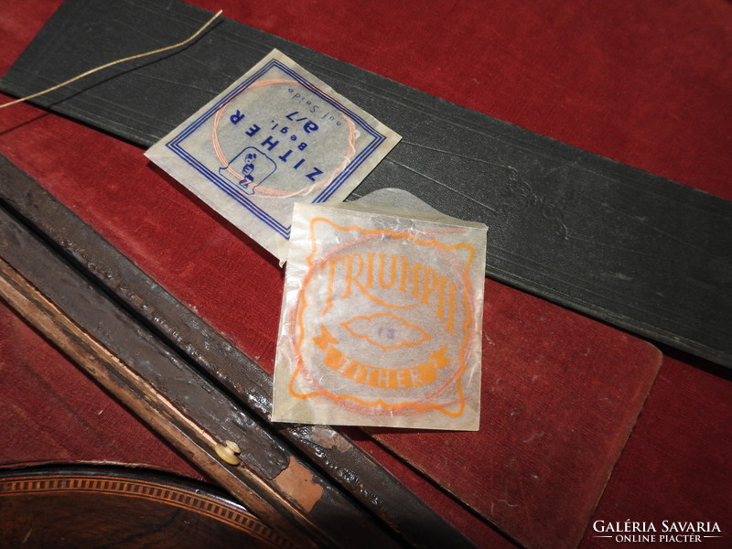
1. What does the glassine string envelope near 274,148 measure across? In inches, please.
3.3
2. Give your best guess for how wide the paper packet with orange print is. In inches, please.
3.1
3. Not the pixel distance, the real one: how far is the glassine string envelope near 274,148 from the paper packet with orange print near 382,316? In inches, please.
3.5
